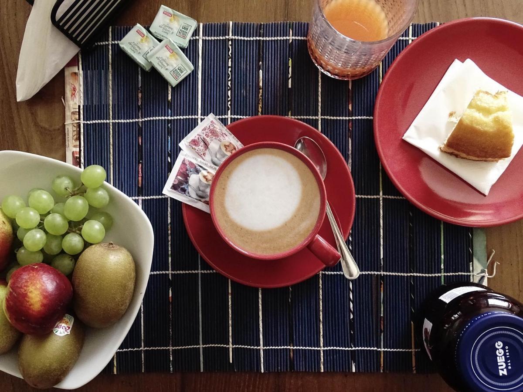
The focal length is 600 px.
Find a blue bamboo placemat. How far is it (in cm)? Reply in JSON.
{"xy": [222, 304], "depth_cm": 55.8}
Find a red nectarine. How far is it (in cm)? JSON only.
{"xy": [36, 298], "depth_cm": 45.3}
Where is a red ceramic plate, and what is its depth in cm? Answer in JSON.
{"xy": [298, 259], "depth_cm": 52.7}
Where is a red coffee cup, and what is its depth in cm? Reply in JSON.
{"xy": [313, 235], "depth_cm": 48.2}
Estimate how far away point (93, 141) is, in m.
0.561
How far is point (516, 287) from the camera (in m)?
0.560
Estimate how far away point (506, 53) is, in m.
0.541
